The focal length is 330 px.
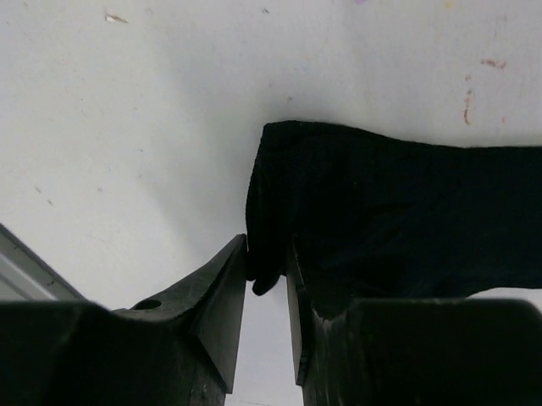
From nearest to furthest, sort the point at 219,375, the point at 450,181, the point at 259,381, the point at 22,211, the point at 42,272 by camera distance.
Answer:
the point at 219,375, the point at 450,181, the point at 22,211, the point at 42,272, the point at 259,381

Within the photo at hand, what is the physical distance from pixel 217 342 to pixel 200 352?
18 mm

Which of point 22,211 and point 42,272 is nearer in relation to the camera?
point 22,211

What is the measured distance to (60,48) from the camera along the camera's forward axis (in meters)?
0.111

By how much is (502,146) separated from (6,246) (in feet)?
0.784

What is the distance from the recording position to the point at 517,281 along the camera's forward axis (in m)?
0.166

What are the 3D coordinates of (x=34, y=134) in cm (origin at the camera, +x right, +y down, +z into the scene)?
(-9.7, -2.7, 13.2)

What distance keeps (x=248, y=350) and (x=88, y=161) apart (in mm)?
165

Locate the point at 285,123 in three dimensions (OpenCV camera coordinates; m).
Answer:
(0.003, -0.029, 0.125)

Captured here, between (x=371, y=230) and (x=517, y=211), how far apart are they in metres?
0.063

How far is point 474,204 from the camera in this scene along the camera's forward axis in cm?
14.1

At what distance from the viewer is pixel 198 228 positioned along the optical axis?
0.161 metres

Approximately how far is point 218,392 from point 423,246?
109mm

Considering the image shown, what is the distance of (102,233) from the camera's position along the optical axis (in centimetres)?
16.5

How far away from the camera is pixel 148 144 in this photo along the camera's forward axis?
13.3 cm

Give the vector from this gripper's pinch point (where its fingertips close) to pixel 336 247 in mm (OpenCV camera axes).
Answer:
(32, 3, 2)

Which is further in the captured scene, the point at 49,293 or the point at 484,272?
the point at 49,293

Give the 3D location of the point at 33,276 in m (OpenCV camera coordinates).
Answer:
(-0.138, 0.042, 0.186)

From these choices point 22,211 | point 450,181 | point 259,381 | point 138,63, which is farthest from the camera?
point 259,381

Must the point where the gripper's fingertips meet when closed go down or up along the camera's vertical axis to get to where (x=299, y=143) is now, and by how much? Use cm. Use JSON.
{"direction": "up", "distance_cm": 4.1}

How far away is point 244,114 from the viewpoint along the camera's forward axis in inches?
4.90

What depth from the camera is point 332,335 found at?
0.047 metres

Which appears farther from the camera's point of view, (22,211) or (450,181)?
(22,211)

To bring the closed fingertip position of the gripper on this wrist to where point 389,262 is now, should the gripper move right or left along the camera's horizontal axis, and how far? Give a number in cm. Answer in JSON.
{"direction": "right", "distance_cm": 5.8}

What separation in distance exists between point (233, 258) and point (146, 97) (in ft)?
0.219

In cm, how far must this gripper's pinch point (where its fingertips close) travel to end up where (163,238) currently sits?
5.4

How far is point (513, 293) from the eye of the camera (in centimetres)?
18.1
